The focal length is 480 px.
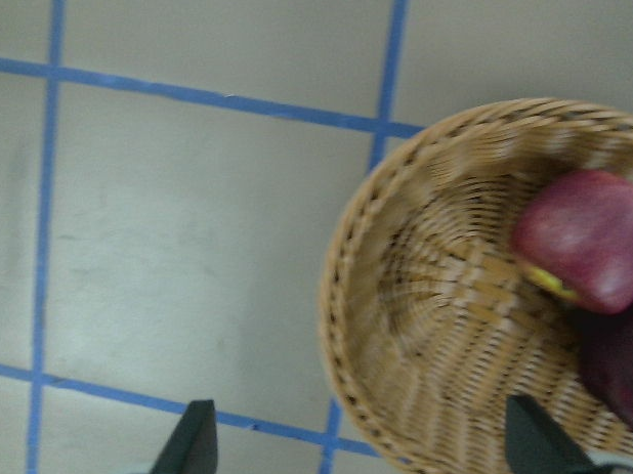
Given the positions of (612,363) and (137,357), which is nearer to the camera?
(612,363)

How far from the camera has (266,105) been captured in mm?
331

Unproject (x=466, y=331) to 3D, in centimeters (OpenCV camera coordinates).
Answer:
(10.4, 6.5, 32.8)

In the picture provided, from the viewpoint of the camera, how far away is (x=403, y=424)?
0.301 m

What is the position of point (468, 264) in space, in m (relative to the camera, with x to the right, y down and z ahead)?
(0.103, 0.019, 0.322)

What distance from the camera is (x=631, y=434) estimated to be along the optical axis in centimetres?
31.7

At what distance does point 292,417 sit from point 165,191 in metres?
0.194

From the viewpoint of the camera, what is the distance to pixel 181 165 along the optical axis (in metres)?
0.344

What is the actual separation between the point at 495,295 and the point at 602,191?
0.102m

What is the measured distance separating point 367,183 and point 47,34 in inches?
10.22

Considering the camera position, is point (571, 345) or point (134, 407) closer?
point (571, 345)

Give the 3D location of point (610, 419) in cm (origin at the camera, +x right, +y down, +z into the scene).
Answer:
(20.0, 12.4, 31.8)

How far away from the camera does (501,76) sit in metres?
0.312

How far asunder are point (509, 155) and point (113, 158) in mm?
272

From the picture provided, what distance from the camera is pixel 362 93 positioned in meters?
0.323

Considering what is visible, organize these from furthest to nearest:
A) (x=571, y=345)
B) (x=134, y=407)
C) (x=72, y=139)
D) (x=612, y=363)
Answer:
(x=134, y=407), (x=72, y=139), (x=571, y=345), (x=612, y=363)

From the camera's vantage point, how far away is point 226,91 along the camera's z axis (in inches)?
13.11

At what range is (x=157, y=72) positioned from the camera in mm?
336

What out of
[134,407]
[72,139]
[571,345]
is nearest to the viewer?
[571,345]

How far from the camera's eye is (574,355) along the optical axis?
0.323m

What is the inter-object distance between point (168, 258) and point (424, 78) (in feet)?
0.730

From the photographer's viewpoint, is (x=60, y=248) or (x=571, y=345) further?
(x=60, y=248)

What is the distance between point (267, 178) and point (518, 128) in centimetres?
16.7
